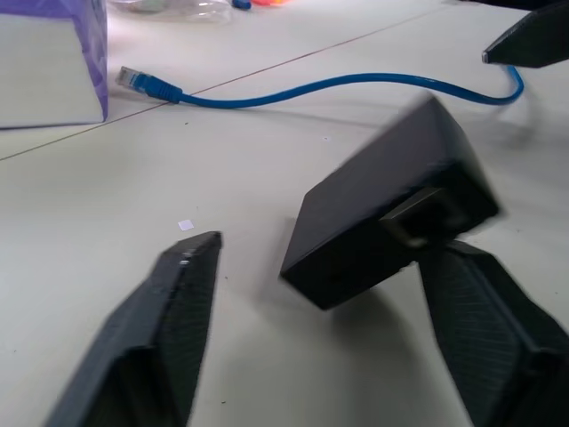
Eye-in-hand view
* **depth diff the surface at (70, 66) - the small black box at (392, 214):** 93 millimetres
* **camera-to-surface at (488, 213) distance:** 79 millimetres
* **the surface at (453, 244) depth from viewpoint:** 87 millimetres
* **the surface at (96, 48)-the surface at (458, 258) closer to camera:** the surface at (458, 258)
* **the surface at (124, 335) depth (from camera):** 61 millimetres
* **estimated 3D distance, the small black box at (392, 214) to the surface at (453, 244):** 19 millimetres
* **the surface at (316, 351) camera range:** 103 millimetres
